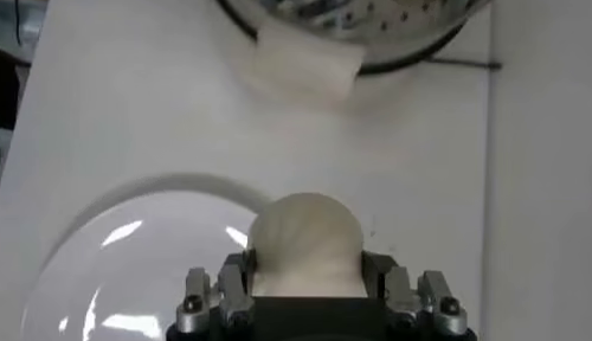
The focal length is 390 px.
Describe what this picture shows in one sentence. A gripper holds a smooth, rounded, off-white item that looks like a bun, beside a shiny white plate and below a metal container with holes in it, on a white surface.
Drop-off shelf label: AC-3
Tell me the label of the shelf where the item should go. The item should go to the shelf labelled AC-3.
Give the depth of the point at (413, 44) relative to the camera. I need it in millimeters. 325 millimeters
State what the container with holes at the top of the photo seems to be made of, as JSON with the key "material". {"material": "metal"}
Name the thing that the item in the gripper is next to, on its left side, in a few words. a white plate
